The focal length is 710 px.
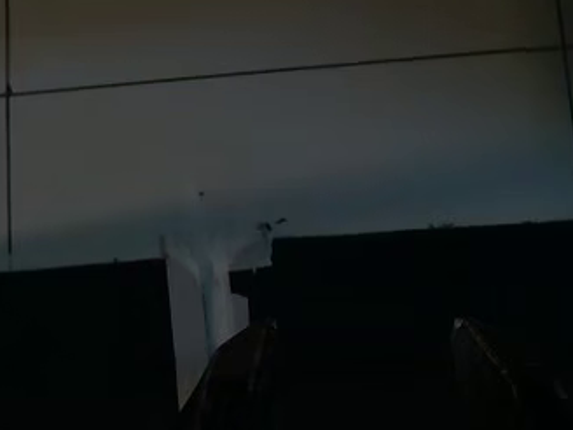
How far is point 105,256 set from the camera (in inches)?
27.81

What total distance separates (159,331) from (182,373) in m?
0.046

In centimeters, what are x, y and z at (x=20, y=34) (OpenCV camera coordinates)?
(-27.9, -18.9, 77.2)

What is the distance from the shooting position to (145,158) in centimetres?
72.9

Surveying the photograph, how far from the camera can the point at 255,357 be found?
0.090m

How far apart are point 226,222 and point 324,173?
4.26 inches

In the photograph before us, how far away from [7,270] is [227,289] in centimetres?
21.8

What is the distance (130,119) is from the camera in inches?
29.13

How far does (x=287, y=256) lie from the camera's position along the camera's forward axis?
69.8cm

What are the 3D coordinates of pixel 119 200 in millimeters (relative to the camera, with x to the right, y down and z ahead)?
(-165, -14, 719)

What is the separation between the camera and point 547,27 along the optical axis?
2.461ft

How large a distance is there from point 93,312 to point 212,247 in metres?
0.130

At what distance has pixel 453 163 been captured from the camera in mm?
713

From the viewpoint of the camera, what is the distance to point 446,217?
2.298 feet

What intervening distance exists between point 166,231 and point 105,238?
61 millimetres

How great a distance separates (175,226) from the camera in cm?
71.0

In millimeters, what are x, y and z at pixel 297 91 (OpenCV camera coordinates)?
(12, -125, 739)

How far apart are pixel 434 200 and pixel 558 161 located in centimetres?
13.1
